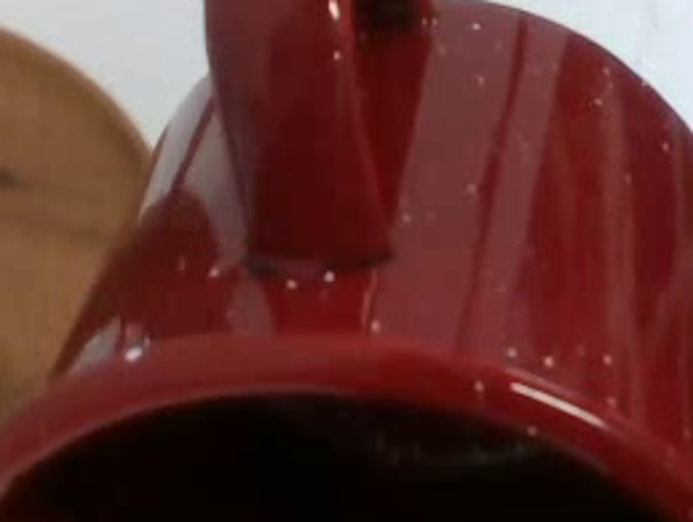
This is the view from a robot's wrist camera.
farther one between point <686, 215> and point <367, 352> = point <686, 215>
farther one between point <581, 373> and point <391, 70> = point <391, 70>
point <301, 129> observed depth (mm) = 140
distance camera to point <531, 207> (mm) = 160
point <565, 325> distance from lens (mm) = 145
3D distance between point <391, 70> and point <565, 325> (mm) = 47
